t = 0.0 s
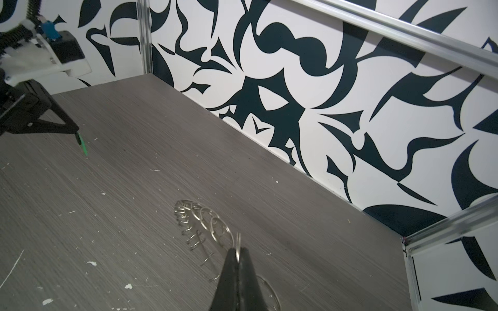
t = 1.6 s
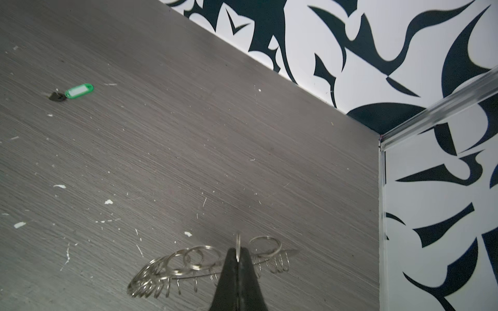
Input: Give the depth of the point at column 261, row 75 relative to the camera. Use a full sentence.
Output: Along the camera's viewing axis, the point at column 261, row 75 is 52.4 centimeters out.
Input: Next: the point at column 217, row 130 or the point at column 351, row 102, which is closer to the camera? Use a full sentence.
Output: Of the two, the point at column 217, row 130 and the point at column 351, row 102, the one nearest the camera is the point at column 217, row 130.
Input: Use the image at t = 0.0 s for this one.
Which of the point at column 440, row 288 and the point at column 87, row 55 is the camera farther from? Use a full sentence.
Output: Depth comparison of the point at column 440, row 288 and the point at column 87, row 55: the farther is the point at column 87, row 55.
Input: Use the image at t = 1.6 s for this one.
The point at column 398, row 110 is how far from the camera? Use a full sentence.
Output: The point at column 398, row 110 has a depth from the camera of 51.4 centimeters.
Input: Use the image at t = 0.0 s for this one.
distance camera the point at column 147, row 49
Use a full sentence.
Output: The point at column 147, row 49 appears at a camera distance of 76.8 centimeters.
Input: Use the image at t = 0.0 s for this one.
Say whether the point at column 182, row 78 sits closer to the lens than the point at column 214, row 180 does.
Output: No
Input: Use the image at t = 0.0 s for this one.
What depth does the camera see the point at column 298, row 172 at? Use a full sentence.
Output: Seen from the camera, the point at column 298, row 172 lies at a depth of 60.6 centimeters.
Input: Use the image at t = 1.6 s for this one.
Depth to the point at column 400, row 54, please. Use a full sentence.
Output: From the look of it, the point at column 400, row 54 is 42.8 centimeters from the camera.
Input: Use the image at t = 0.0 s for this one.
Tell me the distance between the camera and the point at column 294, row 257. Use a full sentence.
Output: The distance from the camera to the point at column 294, row 257 comes out to 40.4 centimeters.
